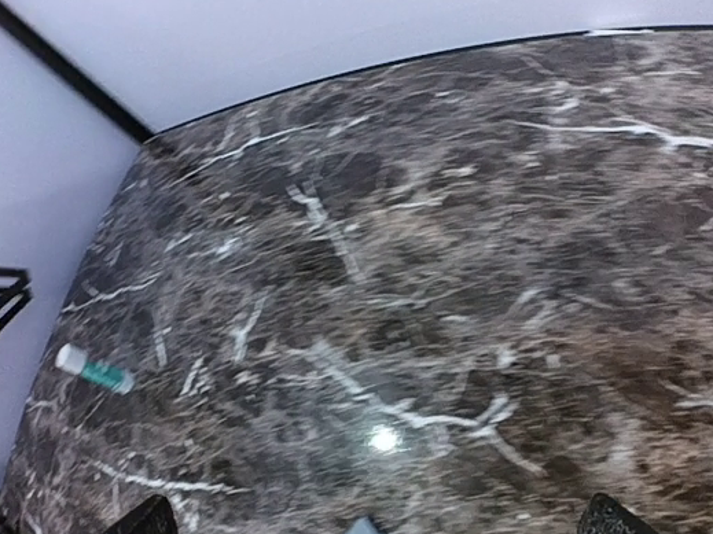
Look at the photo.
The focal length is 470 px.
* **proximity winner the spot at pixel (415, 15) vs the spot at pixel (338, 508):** the spot at pixel (338, 508)
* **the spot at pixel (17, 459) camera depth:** 563 millimetres
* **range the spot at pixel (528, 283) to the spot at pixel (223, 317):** 285 millimetres
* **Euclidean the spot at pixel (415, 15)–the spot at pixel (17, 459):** 833 millimetres
